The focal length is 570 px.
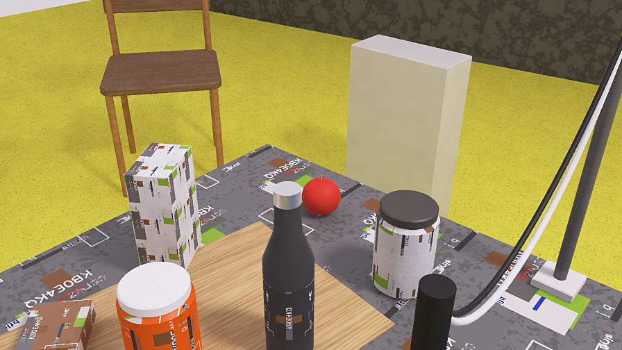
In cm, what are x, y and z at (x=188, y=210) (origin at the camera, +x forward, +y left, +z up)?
(82.8, 17.9, -5.1)

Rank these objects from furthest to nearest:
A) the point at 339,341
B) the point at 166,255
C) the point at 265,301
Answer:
the point at 166,255, the point at 339,341, the point at 265,301

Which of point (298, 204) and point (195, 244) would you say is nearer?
point (298, 204)

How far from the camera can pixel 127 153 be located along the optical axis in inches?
102.13

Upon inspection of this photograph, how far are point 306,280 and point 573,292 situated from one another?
15.76 inches

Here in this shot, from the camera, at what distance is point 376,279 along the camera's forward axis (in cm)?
79.8

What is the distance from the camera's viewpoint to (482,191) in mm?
2325

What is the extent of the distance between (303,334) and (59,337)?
0.294m

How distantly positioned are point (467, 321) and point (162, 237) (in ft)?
1.455

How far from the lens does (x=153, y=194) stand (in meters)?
0.753

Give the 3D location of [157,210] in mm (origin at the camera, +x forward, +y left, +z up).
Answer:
(766, 207, -48)

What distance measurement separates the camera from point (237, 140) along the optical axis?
2.712m

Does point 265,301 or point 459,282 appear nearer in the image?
point 265,301

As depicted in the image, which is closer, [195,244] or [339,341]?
[339,341]

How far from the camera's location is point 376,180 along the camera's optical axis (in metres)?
2.073

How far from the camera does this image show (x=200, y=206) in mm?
993

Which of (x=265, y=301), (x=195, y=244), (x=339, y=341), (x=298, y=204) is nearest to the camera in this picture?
(x=298, y=204)

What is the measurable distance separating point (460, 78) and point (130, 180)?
51.70 inches

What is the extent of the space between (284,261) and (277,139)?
2.131m

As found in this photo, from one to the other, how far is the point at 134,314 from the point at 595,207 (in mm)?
2080

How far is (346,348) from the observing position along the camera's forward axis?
71.0 centimetres

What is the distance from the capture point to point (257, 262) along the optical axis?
857 mm

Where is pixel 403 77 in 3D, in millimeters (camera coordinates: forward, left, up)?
(1826, -298, 314)
